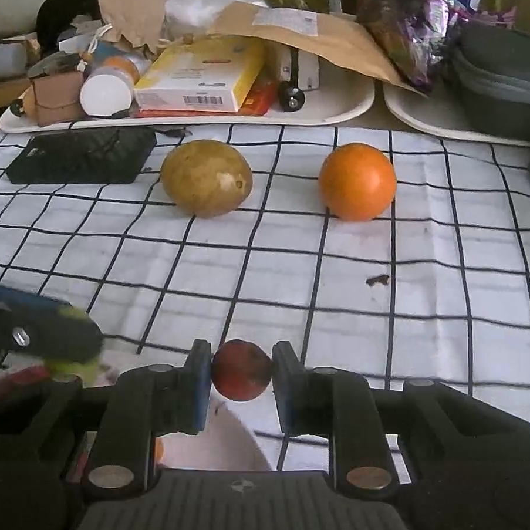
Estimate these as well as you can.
[request] Coming at the small dark red fruit at (242, 370) from the side opposite the orange at (357, 182): is that the right or left in the camera image?
(a) left
(b) right
[reply] (a)
[request] Where would the checked cloth at (365, 295) land, bottom or top, once the image is given a quarter-turn clockwise?
(a) bottom
(b) top
[reply] (a)
[request] Rotate this picture by 180°. Which side is the orange at (357, 182) on relative to the yellow-brown mango at (206, 179), right or left?
(a) left
(b) right
[reply] (a)
